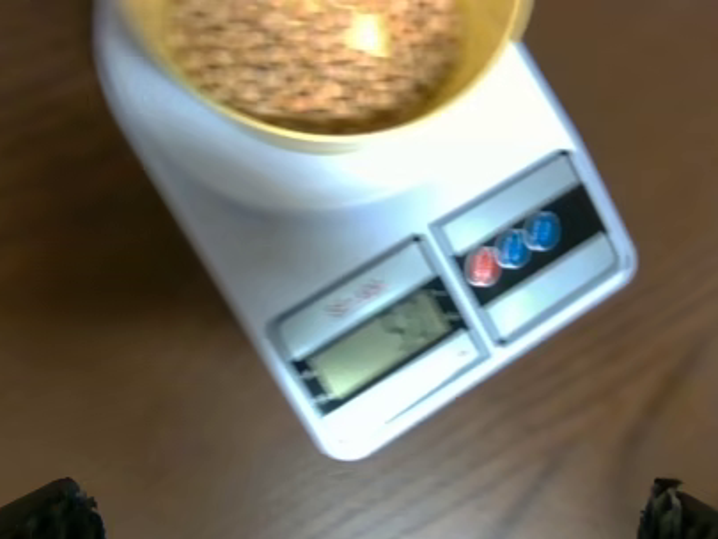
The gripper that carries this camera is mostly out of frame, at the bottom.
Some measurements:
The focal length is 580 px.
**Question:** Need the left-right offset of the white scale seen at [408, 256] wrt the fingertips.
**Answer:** 1.3 centimetres right

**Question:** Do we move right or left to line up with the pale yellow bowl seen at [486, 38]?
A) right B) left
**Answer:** A) right

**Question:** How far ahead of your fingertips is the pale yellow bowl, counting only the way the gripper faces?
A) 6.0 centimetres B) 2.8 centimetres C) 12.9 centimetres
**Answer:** C) 12.9 centimetres

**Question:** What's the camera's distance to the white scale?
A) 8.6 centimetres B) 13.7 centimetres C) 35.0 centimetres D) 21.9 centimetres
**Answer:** D) 21.9 centimetres

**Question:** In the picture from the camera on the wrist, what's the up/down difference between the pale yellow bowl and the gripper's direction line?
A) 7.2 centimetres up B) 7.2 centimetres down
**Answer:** A) 7.2 centimetres up

